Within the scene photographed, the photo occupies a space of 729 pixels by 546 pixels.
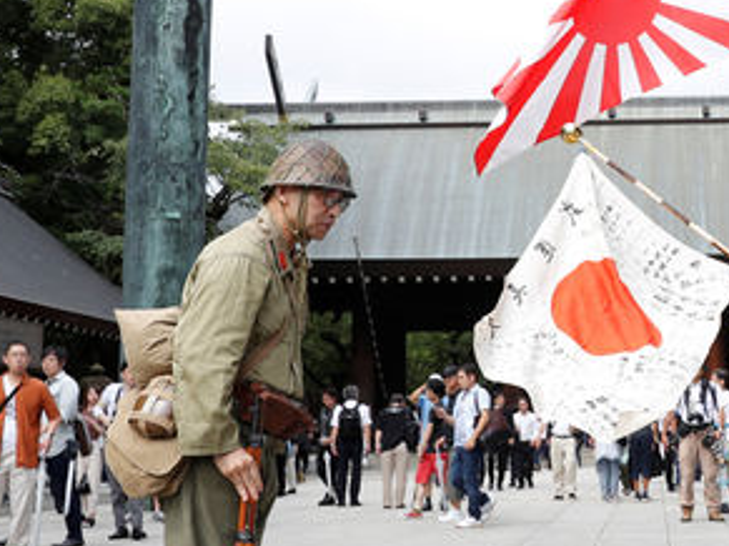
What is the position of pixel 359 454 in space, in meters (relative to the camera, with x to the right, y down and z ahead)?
(-0.03, 2.45, 19.31)

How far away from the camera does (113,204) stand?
30.2 metres

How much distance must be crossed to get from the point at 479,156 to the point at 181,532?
3502 millimetres

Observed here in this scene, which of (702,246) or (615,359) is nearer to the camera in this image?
(615,359)

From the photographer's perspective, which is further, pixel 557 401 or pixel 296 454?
pixel 296 454

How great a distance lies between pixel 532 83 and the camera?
24.0ft

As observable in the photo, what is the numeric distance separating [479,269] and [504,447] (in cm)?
419

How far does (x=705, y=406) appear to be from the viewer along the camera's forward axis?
52.1 ft

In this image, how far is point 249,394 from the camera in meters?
4.24

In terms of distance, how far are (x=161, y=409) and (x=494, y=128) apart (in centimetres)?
370

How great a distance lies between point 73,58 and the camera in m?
31.2

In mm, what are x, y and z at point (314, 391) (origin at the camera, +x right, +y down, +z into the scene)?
(-1267, 3170, 38285)

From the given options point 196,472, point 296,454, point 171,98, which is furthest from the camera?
point 296,454

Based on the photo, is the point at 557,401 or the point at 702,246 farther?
the point at 702,246

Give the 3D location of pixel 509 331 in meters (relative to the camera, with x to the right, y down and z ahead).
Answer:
(0.89, 0.36, 8.45)

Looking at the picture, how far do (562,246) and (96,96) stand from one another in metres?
22.8

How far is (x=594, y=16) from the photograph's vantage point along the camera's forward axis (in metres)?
7.28

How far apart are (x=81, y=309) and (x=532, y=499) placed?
30.6 feet

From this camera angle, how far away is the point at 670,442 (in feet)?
77.4

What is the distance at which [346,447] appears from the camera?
19103 millimetres

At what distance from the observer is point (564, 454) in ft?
71.2

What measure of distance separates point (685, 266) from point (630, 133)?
26933 millimetres

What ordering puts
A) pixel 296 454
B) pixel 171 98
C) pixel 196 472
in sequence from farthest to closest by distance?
1. pixel 296 454
2. pixel 171 98
3. pixel 196 472
